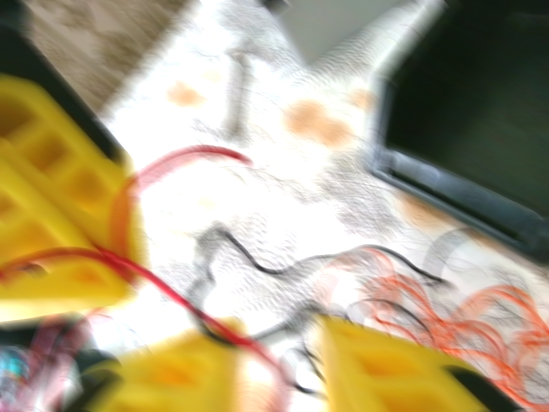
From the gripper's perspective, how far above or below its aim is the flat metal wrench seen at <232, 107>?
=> Roughly 12 millimeters up.
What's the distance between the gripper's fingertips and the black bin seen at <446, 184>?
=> approx 150 millimeters
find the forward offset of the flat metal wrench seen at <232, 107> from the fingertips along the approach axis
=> About 322 millimeters.
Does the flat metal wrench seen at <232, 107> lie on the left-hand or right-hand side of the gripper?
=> Easy: left.
